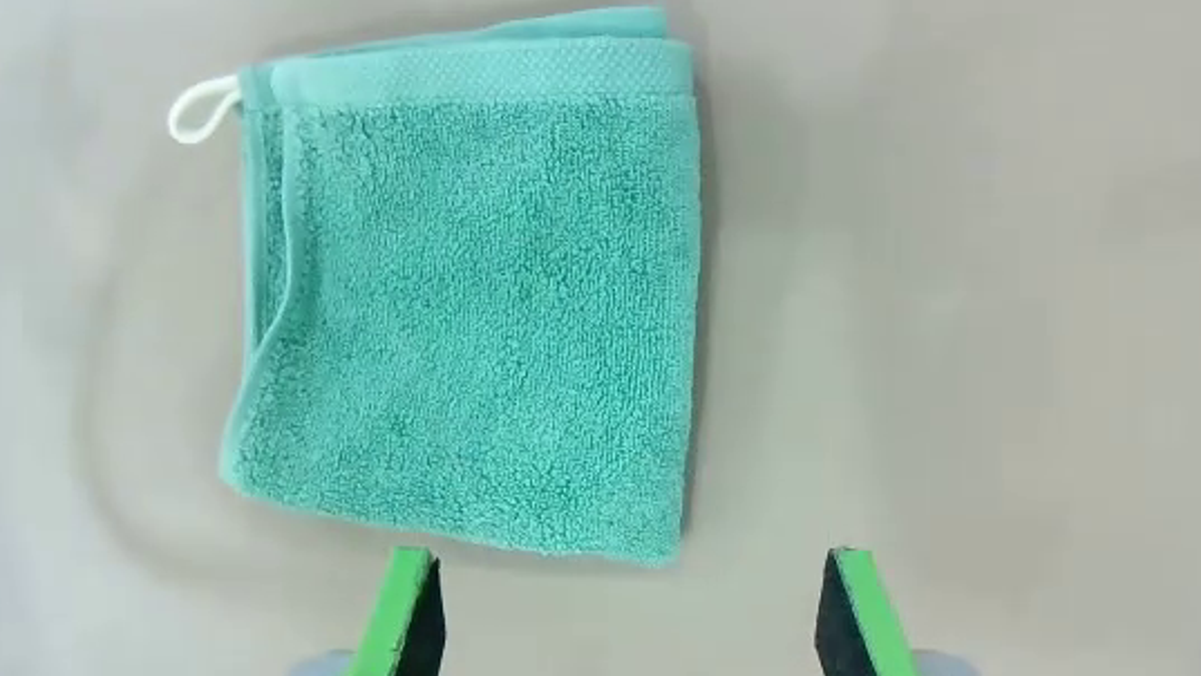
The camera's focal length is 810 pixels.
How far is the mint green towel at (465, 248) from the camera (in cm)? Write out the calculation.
Actual span ≈ 17.1 cm
Edges: (452, 535), (476, 32)
Span in the image = √((476 - 452)² + (535 - 32)²) = 504 px
Depth = focal length · actual span / span in the image = 810 · 17.1 / 504 = 27.5 cm
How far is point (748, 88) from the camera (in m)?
0.25
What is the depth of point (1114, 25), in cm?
21.0
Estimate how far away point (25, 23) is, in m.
0.34
